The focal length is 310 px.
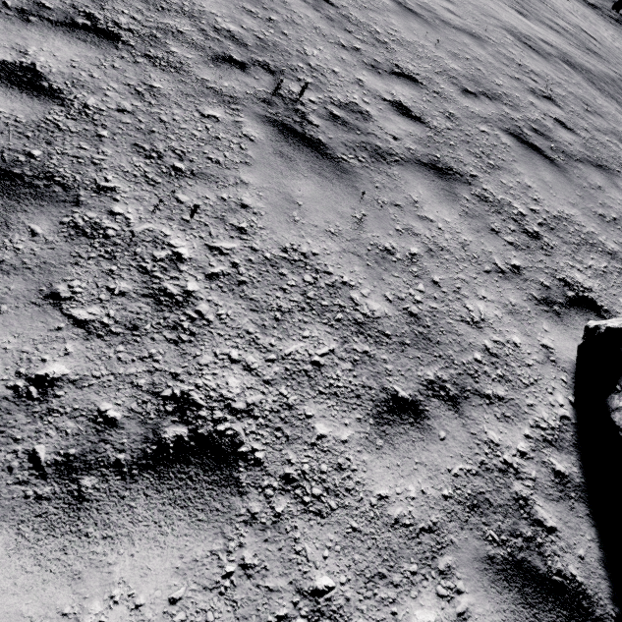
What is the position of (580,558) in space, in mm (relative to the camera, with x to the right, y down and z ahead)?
(1745, 1607, 2049)

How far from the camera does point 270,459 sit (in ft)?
5.87

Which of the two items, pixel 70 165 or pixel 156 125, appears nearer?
pixel 70 165

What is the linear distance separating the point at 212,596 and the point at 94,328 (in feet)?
4.93

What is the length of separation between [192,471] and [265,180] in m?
2.39

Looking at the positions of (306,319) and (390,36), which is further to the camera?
(390,36)

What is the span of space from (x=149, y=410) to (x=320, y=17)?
6.19m

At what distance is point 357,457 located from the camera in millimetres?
1943

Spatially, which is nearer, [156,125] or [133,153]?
[133,153]

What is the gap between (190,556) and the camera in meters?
1.48

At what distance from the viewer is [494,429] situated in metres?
2.34

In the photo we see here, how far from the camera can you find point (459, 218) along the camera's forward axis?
11.6ft

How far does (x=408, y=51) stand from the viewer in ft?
17.7

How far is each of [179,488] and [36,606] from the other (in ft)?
2.01

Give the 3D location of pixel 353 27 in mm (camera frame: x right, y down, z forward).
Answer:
(695, -4676, 5161)

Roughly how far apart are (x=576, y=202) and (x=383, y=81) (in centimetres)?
335

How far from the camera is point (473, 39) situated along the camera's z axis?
22.5 feet

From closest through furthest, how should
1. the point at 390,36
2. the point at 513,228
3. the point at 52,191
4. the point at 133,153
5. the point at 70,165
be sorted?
the point at 52,191
the point at 70,165
the point at 133,153
the point at 513,228
the point at 390,36

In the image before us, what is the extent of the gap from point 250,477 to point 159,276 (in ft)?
4.55

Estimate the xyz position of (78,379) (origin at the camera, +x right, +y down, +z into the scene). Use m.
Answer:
(-1.25, 0.37, 1.69)

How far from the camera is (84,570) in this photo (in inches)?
53.2

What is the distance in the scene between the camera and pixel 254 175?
2863 mm

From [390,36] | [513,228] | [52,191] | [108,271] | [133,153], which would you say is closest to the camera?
[108,271]
